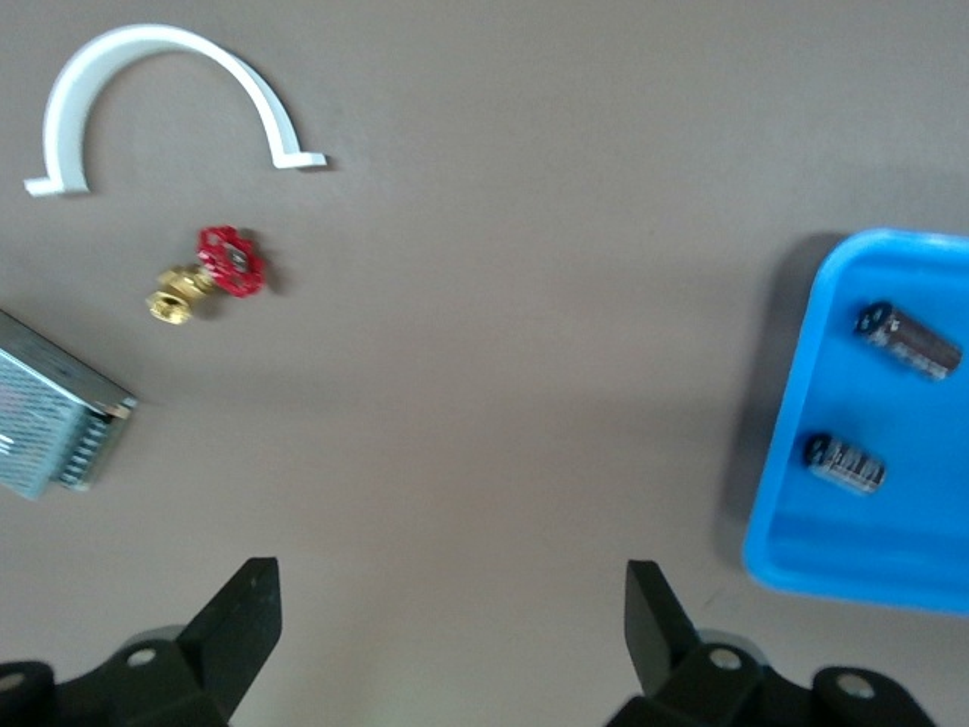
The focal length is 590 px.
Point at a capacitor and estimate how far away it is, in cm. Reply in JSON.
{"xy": [907, 341], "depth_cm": 38.1}
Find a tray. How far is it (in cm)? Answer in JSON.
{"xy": [894, 515], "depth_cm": 44.6}
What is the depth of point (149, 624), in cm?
51.2
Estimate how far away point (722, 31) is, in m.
0.365
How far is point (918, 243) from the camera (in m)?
0.363
